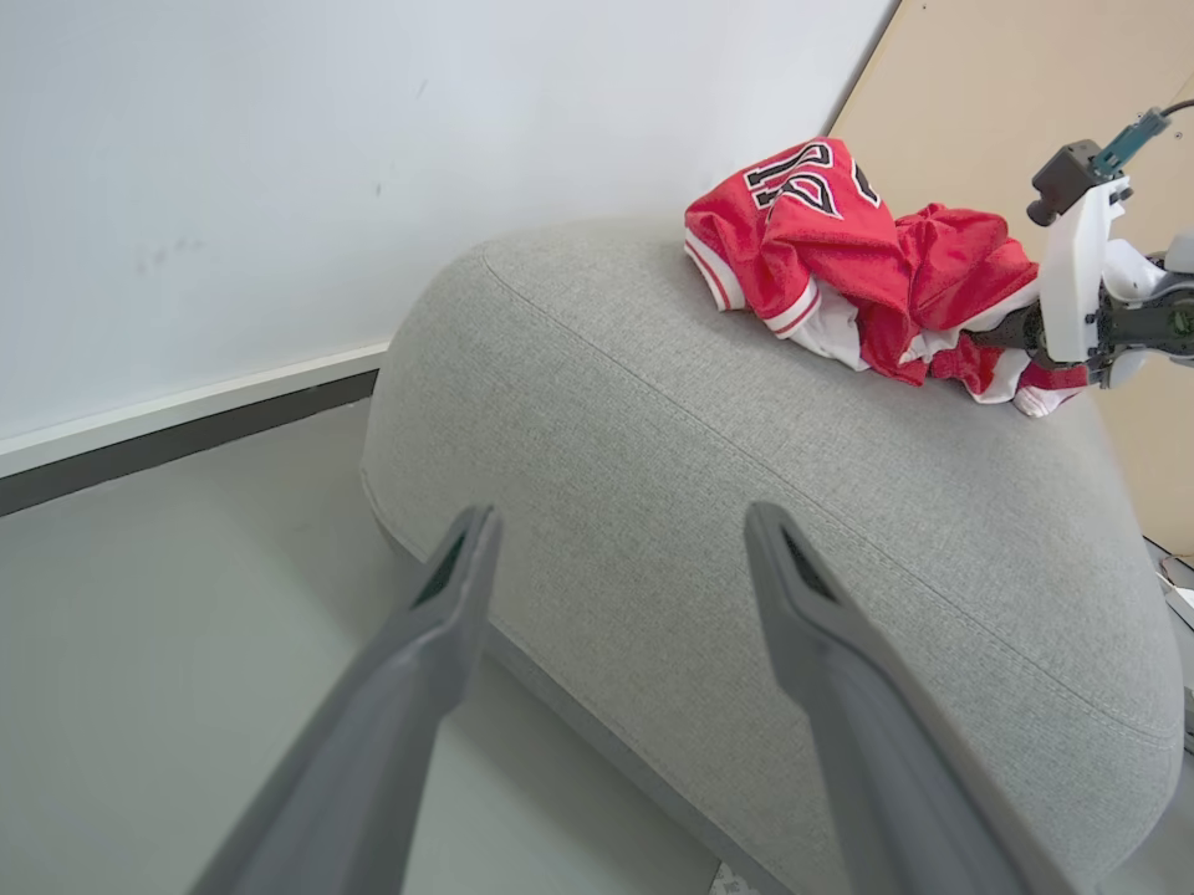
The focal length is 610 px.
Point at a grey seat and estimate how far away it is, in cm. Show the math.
Position in the image: (600, 405)
Edges: (372, 412), (1181, 750)
Apparent size = √((1181 - 372)² + (750 - 412)²) = 877 px
True size ≈ 50.6 cm
Depth = focal length · true size / apparent size = 610 · 50.6 / 877 = 35.2 cm
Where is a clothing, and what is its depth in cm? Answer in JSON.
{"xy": [865, 284], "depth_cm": 34.2}
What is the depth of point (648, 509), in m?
0.337
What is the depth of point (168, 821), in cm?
34.6
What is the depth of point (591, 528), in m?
0.355
